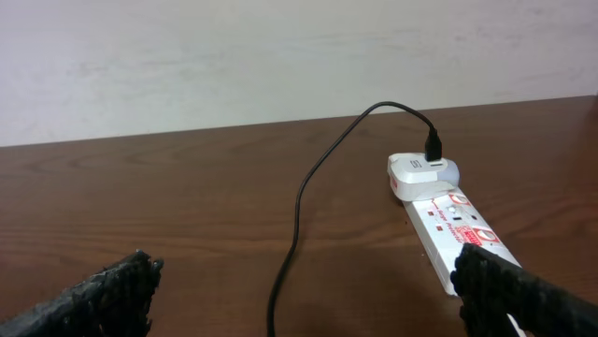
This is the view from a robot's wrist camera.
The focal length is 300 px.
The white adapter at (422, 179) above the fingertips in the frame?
yes
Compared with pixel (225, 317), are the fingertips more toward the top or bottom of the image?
top
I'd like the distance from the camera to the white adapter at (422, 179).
12.7 inches
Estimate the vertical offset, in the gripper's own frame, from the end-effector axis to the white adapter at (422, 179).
2.9 inches down
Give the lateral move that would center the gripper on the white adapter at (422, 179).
5.3 inches to the right
